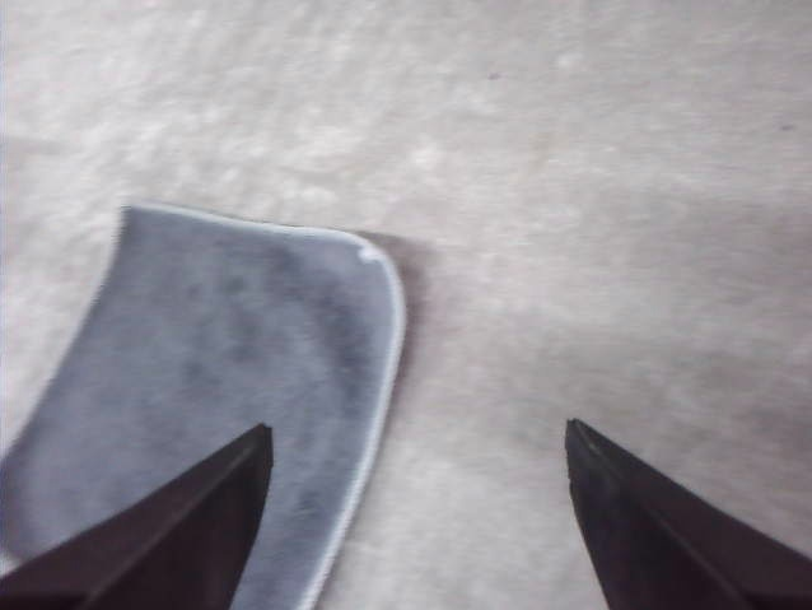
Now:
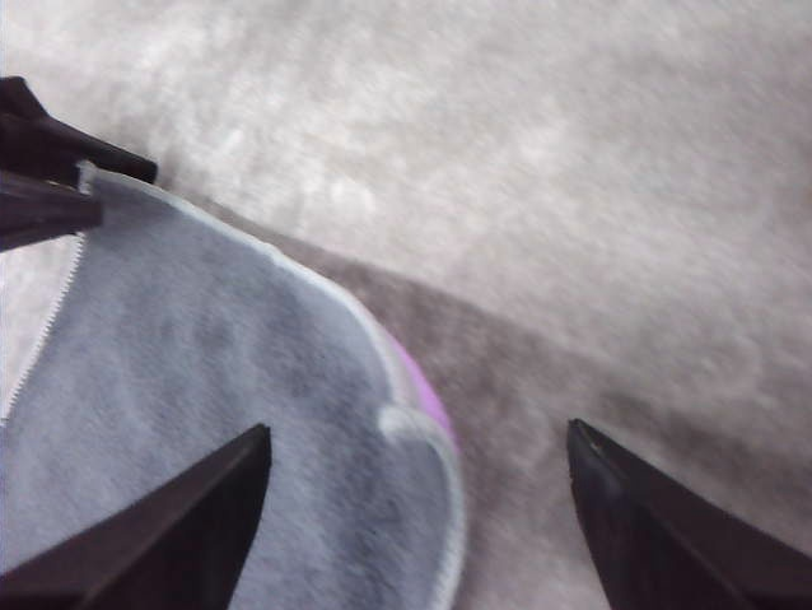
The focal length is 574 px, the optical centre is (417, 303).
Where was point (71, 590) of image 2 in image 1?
on the gripper
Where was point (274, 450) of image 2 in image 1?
[283, 332]
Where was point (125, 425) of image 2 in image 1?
[166, 353]
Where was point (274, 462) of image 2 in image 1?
[284, 339]
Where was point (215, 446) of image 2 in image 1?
[241, 343]
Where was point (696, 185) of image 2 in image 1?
[489, 165]
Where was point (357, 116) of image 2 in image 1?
[315, 154]
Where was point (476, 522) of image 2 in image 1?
[405, 328]
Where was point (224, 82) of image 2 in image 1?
[217, 143]
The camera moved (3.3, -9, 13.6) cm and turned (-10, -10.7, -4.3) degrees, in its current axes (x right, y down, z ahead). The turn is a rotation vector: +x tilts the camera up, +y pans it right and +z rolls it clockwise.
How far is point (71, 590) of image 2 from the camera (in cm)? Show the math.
In image 1: it moves with the camera, so can't triangulate
Depth ≈ 6.7 cm
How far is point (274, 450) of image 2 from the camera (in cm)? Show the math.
In image 1: (283, 332)
Lens distortion: small
Corrected for the turn = (283, 332) rotated by (10, 10.7, 4.3) degrees = (394, 226)
Disparity in y = 226 - 450 = -224 px
Pixels from centre = 226 - 303 = -77 px
Depth = (focal length · move down - pixels from centre · move ahead) / disparity = (574 · (-9) - (-77) · 13.6) / (-224) = (-5166 - (-1047.2)) / (-224) = -4118.8 / (-224) = 18.4 cm
